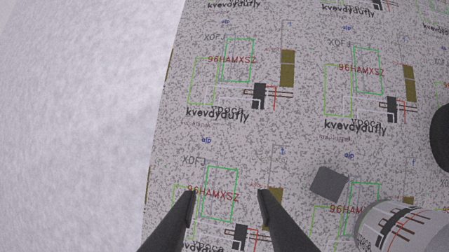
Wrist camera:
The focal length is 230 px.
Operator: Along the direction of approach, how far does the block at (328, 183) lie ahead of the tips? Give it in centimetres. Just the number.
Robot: 4.2
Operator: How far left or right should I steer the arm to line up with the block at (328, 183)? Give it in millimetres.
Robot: right by 98
